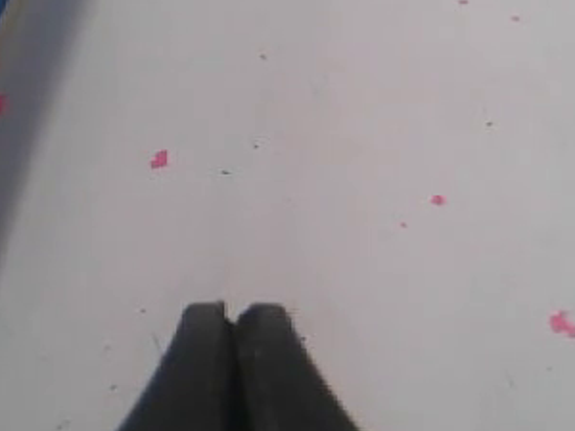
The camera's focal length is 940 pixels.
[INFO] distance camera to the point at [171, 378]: 3.8 inches
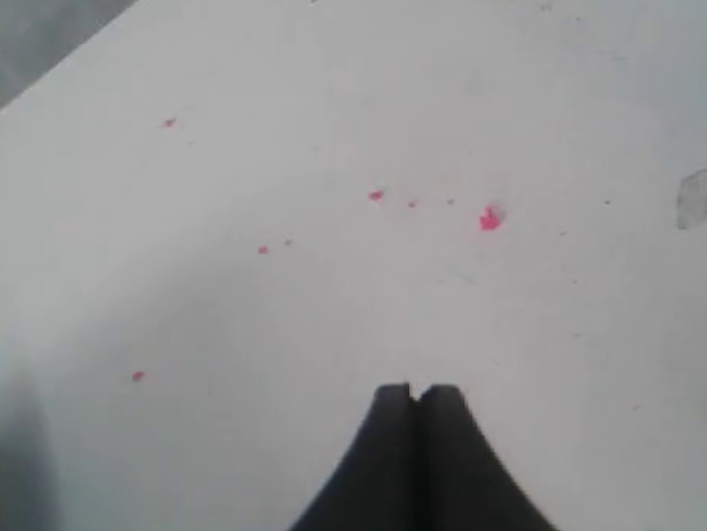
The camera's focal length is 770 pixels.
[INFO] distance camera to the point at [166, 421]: 13.9 inches
